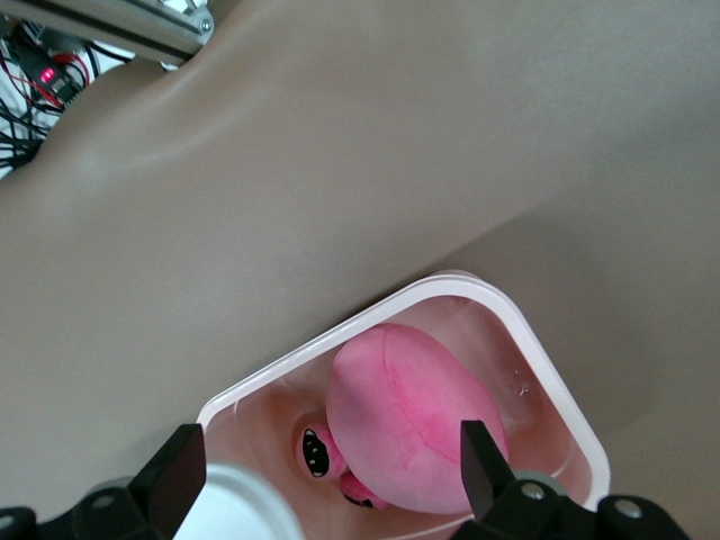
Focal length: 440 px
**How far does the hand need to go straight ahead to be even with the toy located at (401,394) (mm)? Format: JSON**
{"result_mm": 186}

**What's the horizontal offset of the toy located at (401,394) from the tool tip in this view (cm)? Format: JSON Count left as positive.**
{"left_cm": -4.4}

